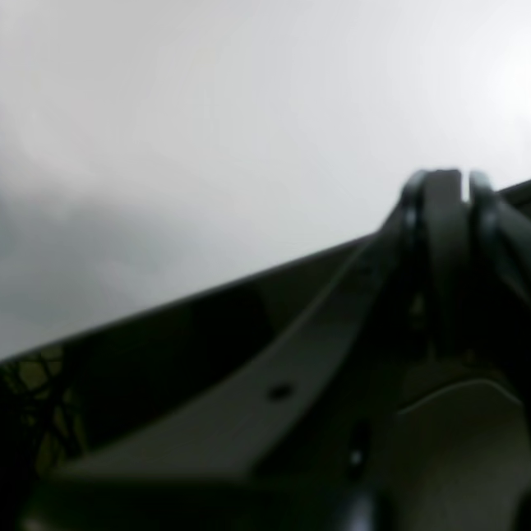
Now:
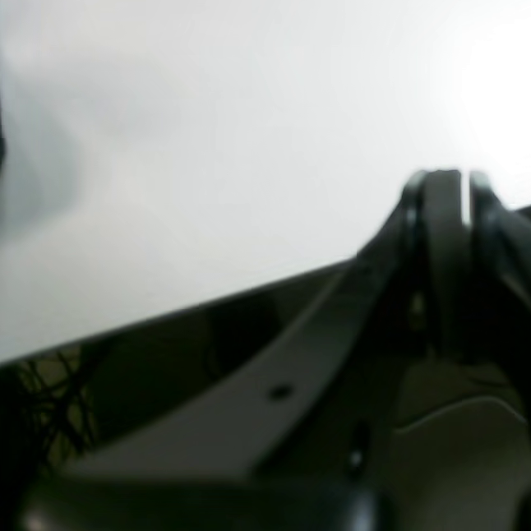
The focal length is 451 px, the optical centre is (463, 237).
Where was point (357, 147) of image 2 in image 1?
[319, 136]
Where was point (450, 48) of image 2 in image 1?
[415, 25]
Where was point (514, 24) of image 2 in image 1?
out of view
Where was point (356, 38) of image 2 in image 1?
[314, 18]
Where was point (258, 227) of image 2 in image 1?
[218, 225]
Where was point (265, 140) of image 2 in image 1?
[221, 133]
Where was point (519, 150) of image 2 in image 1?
[492, 132]
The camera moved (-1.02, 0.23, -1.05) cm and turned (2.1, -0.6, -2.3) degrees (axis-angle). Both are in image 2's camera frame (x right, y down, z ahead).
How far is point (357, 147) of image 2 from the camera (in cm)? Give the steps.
In image 1: (319, 136)
Lens distortion: small
With the camera's turn undone = (319, 136) rotated by (-2.1, 0.6, 2.3) degrees = (329, 148)
Disparity in x = 329 - 357 = -28 px
Pixels from centre = 329 - 463 = -134 px
Depth = (focal length * move right - pixels from centre * move ahead) / disparity = (451 * (-1.02) - (-134) * (-1.05)) / (-28) = (-460.02 - 140.7) / (-28) = -600.72 / (-28) = 21.5 cm
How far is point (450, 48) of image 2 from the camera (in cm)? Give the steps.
In image 1: (415, 25)
Lens distortion: small
With the camera's turn undone = (415, 25) rotated by (-2.1, 0.6, 2.3) degrees = (429, 43)
Disparity in x = 429 - 450 = -21 px
Pixels from centre = 429 - 463 = -34 px
Depth = (focal length * move right - pixels from centre * move ahead) / disparity = (451 * (-1.02) - (-34) * (-1.05)) / (-21) = (-460.02 - 35.7) / (-21) = -495.72 / (-21) = 23.6 cm
